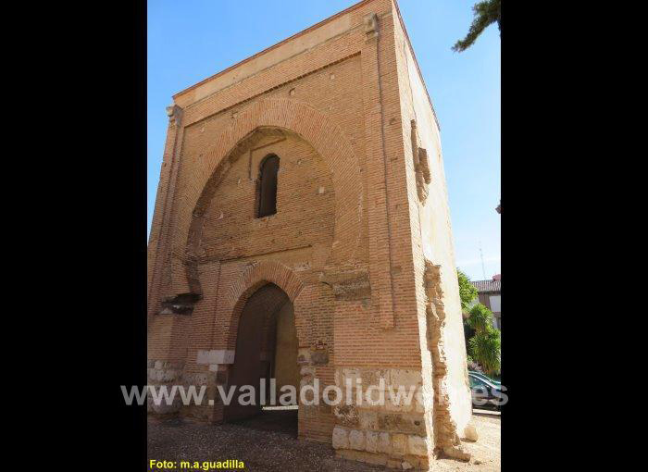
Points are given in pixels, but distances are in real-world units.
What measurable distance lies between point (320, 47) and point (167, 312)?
23.3ft

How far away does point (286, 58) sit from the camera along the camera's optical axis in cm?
922

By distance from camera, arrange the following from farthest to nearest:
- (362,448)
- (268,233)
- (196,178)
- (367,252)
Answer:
(196,178), (268,233), (367,252), (362,448)

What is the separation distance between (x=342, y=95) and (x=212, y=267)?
498cm

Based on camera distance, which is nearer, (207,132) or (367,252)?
(367,252)

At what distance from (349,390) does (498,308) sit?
99.8 ft

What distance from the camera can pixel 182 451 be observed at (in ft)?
20.1

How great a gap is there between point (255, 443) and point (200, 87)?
9.38 metres

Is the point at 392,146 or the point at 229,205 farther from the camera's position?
the point at 229,205

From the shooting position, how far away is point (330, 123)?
7969mm

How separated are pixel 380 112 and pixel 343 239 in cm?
254

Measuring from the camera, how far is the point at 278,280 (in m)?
7.90

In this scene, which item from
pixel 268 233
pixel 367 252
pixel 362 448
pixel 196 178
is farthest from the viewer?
pixel 196 178

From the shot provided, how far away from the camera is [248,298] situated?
8469mm

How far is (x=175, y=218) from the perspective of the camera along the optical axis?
1009 centimetres

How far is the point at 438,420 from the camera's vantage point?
6.01 m

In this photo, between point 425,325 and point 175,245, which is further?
point 175,245

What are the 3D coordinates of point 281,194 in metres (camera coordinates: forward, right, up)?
(8.59, -0.96, 0.94)

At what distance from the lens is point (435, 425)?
593 cm

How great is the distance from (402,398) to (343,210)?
11.1 ft

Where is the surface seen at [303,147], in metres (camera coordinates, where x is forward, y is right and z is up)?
(8.70, -0.48, 2.04)

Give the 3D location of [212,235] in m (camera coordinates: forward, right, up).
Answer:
(9.53, -2.82, 0.01)

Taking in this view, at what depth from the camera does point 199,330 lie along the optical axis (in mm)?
8625
